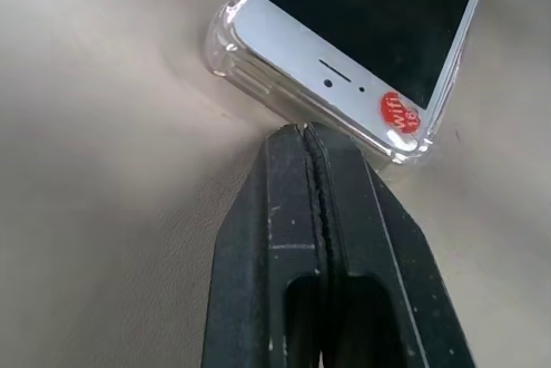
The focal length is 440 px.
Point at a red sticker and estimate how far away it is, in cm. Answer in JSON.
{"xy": [399, 113], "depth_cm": 10.7}
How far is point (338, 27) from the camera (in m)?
0.114
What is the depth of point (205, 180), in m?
0.094
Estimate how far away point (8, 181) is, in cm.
8.3
